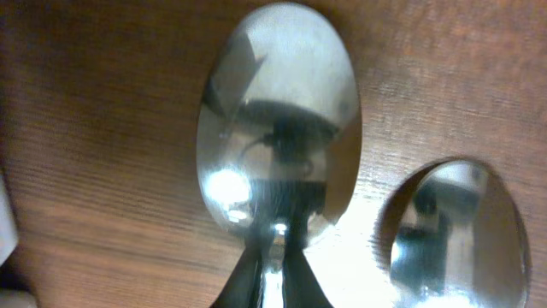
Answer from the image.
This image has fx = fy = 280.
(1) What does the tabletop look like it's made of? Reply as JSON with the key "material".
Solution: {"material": "wood"}
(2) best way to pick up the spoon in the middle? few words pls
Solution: Grip it by the handle.
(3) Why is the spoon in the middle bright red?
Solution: It isn't red; the spoon in the middle is a shiny silver colour.
(4) the depth at the spoon @ (275, 128) (meters)? Use a full sentence.
Solution: Relative to the camera, the spoon @ (275, 128) sits at a depth of 0.08 meters.
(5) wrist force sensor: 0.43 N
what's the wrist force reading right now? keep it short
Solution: 0.43 N
(6) Estimate the real-world distance between the spot at pixel (459, 152) and the spot at pixel (349, 70). Measure in meters. Use a full sentence.
Solution: The spot at pixel (459, 152) and the spot at pixel (349, 70) sit about 0.04 meters from each other.
